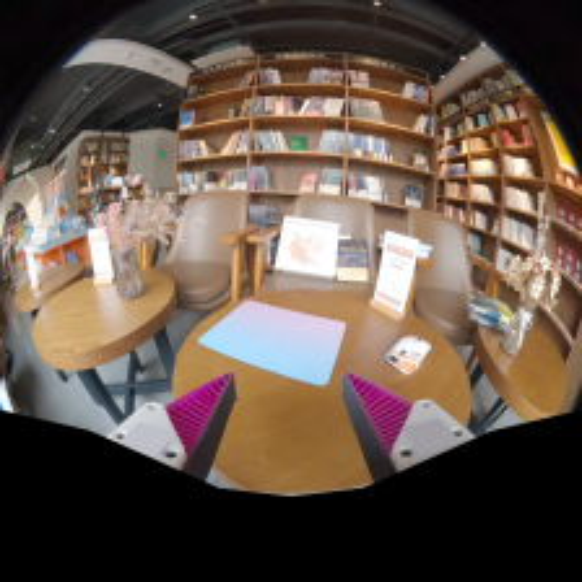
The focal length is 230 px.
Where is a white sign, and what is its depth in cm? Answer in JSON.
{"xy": [310, 248], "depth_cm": 110.1}
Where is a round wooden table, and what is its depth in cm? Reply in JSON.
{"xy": [313, 411], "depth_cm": 29.5}
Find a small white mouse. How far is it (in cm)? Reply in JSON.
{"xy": [409, 352], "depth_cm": 37.4}
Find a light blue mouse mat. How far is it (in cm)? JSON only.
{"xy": [274, 339], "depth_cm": 45.1}
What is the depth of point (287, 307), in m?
0.576
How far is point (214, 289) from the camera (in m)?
0.919
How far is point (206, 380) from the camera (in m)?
0.333
